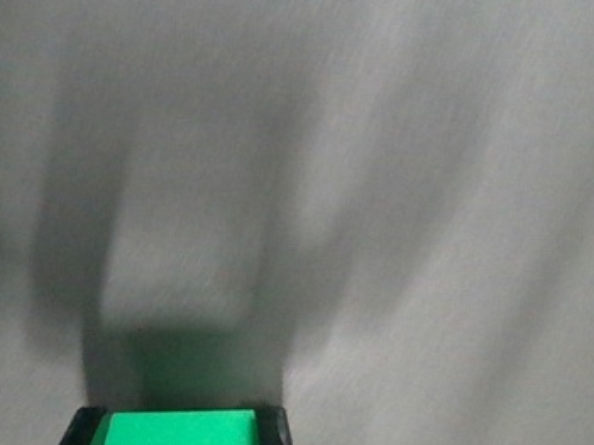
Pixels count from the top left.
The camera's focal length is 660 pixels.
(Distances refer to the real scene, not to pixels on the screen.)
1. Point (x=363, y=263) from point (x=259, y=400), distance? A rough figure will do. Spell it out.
Four centimetres
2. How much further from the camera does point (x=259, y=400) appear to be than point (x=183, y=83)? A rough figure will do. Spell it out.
Three centimetres
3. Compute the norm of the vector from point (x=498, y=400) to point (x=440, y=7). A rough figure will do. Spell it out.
Ten centimetres
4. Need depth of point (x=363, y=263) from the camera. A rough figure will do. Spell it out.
Fifteen centimetres
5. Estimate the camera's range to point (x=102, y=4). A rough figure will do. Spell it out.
Thirteen centimetres
